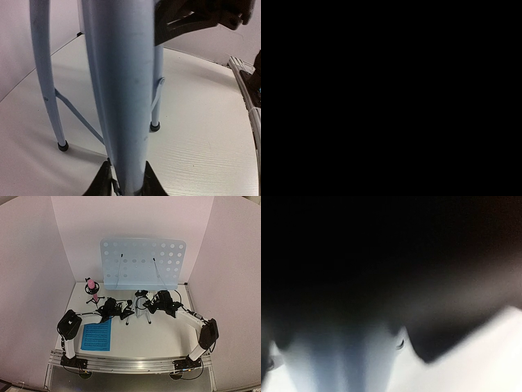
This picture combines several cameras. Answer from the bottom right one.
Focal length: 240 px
1. What is the distance between the camera and the spot at (x=495, y=361) (centimeters)? Format: JSON
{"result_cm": 34.0}
2. What depth does the camera see the spot at (x=469, y=350) at (centimeters)? Format: JSON
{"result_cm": 34.2}
3. Give me the depth of the spot at (x=490, y=335). I need it in centimeters. Format: JSON
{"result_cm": 36.1}
4. Quick one: depth of the spot at (x=450, y=379) (centimeters)? Format: JSON
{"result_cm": 31.5}
5. Calculate the distance from the spot at (x=507, y=357) to the spot at (x=495, y=361). I need it in centimeters. Format: JSON
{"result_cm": 2.4}
6. Give the depth of the spot at (x=397, y=370) relative to the camera. I need it in centimeters. Format: JSON
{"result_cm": 30.9}
7. Tell me the distance between the camera and the spot at (x=507, y=357). I need it in centimeters. Format: JSON
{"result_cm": 34.6}
